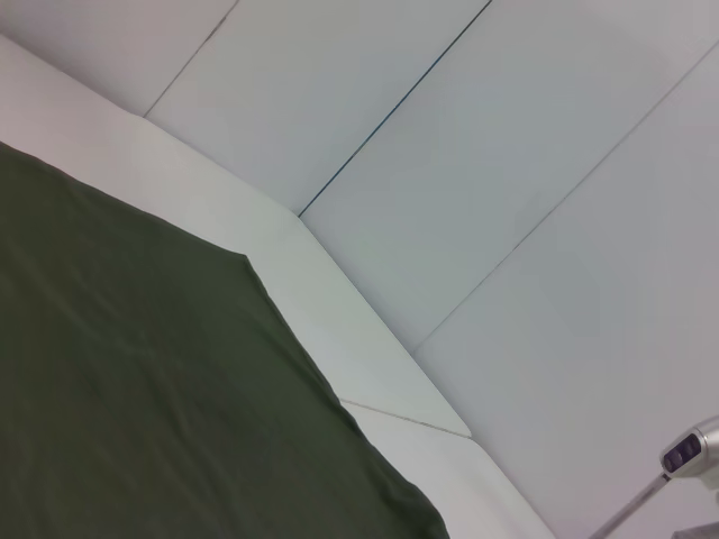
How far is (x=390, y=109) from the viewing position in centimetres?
126.8

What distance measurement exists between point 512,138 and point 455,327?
1.081 feet

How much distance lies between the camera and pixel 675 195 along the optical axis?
3.222 ft

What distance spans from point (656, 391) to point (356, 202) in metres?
0.604

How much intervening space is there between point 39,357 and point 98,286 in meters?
0.121

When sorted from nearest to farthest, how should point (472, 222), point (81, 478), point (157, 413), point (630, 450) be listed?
point (81, 478), point (157, 413), point (630, 450), point (472, 222)

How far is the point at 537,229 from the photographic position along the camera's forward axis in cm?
107.6

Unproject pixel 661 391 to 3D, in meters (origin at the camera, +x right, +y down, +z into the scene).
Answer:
(0.409, 0.156, 0.915)

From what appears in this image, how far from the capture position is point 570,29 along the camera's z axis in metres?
1.140

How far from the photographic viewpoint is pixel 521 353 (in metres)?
1.029

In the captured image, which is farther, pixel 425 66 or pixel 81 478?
pixel 425 66

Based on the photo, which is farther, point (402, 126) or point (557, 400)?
point (402, 126)

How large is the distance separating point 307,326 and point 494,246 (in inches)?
16.19

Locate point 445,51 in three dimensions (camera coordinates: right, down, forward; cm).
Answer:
(16.9, -40.3, 124.4)

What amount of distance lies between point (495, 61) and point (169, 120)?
56.5 cm

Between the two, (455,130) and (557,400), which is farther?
(455,130)

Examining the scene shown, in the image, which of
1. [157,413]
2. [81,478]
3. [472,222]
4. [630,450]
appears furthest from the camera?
[472,222]

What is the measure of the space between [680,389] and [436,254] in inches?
16.65

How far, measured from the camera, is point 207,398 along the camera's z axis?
50.4 cm

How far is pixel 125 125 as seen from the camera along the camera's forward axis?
3.029 ft

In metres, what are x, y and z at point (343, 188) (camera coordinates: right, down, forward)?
(-0.017, -0.163, 1.293)

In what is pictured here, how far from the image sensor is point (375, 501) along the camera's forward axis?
1.893 feet

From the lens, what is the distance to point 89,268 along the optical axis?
1.722ft
